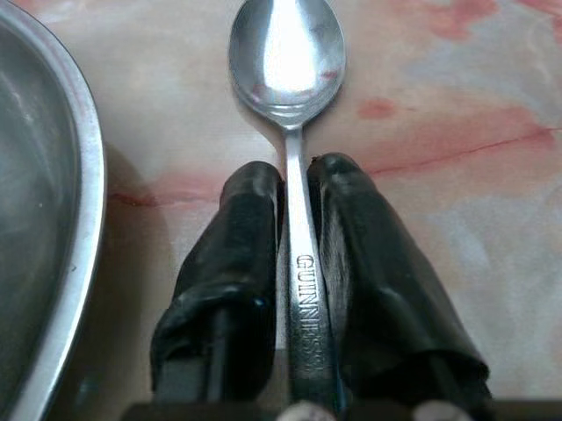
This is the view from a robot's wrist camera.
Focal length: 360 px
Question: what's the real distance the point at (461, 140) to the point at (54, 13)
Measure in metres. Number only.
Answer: 0.170

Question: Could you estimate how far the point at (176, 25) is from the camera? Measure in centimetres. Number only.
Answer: 14.5

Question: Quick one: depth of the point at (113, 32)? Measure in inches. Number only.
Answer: 5.7

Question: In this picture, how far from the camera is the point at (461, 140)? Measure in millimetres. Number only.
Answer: 117

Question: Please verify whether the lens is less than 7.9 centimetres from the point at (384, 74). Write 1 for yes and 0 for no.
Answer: 0

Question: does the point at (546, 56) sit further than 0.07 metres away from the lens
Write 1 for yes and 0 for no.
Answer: 1

